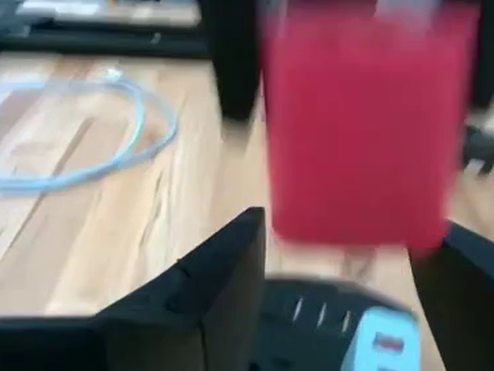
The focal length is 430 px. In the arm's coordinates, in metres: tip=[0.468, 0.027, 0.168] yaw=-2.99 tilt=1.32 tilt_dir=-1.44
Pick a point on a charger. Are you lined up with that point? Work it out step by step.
Charger: at (381, 351)
Spot straight below the gripper: below the image
Error right in the image: about 0.035 m
Error up in the image: about 0.025 m
Image right, in the arm's axes = (cos(yaw), sin(yaw)) = (cos(-2.99), sin(-2.99)) = (-0.989, -0.151)
Image up, in the arm's axes = (-sin(yaw), cos(yaw)) = (0.151, -0.989)
Move = error right * image right + error up * image up = 0.035 * (-0.989, -0.151) + 0.025 * (0.151, -0.989) = (-0.031, -0.030) m
Goal = tip + move = (0.468, 0.027) + (-0.031, -0.030) = (0.437, -0.003) m
Distance to move = sqrt((-0.031)^2 + (-0.030)^2) = 0.043 m
Lined up (within 0.02 m)? 0.043 >= 0.02, so no
